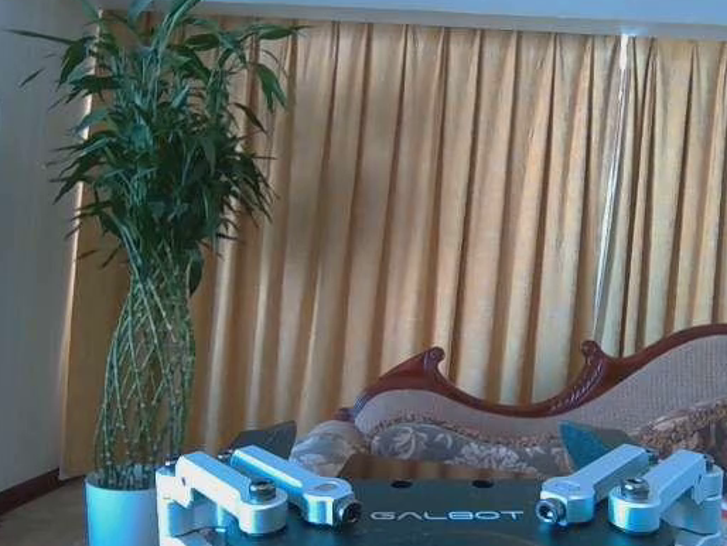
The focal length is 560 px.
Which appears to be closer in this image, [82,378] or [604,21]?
[604,21]

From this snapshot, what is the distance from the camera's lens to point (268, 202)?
97.75 inches

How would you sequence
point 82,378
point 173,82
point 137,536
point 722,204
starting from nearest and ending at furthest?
point 137,536 → point 173,82 → point 722,204 → point 82,378

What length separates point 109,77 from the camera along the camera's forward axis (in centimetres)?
194.3

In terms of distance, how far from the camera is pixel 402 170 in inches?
104.32

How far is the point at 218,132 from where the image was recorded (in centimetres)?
211.9

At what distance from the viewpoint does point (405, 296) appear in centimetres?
261.1

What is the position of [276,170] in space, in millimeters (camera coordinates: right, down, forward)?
(-410, -486, 2719)

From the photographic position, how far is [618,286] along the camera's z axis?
8.066 ft

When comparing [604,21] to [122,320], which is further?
[604,21]

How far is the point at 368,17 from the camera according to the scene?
2651mm

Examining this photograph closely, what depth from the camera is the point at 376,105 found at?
8.791ft

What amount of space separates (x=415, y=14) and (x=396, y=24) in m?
0.148

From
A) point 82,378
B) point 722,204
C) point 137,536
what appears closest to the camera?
point 137,536

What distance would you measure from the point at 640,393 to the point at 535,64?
1.573 meters

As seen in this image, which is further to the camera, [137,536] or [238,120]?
[238,120]

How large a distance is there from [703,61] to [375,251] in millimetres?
1747

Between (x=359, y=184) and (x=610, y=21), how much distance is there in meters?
1.309

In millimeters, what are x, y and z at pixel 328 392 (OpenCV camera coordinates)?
(-164, 576, 2663)

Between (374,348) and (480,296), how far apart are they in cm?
55.6

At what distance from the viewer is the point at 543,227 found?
2532 mm

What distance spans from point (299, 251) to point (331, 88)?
0.790m

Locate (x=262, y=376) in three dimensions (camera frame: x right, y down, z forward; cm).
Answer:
(-47.8, 49.8, 266.5)
